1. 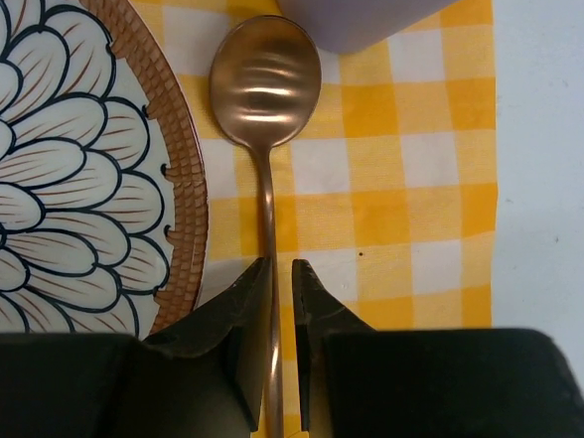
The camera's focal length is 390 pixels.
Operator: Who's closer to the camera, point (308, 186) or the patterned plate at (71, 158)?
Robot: patterned plate at (71, 158)
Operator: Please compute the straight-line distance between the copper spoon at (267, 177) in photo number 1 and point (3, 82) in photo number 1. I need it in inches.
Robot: 3.8
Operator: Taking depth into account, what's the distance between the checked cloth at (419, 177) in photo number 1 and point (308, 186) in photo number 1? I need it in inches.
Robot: 2.1
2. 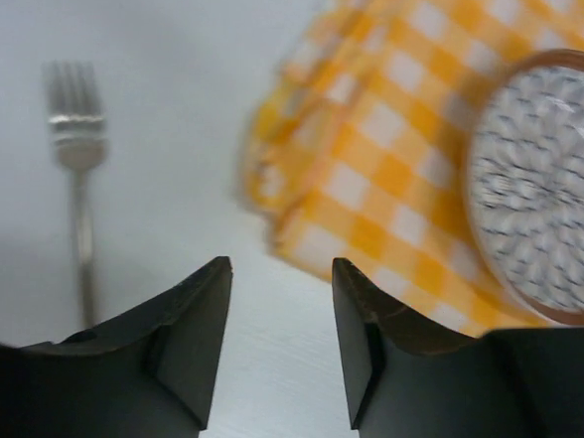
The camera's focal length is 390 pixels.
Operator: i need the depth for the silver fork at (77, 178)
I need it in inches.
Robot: 8.8
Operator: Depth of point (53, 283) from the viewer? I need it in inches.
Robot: 8.5
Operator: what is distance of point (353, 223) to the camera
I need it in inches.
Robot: 9.9
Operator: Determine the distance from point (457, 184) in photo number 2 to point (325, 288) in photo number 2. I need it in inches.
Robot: 4.9
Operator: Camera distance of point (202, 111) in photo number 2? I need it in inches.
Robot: 9.7
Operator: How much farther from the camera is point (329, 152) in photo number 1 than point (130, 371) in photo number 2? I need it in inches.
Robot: 4.4
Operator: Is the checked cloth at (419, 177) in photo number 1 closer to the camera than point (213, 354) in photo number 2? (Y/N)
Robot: N
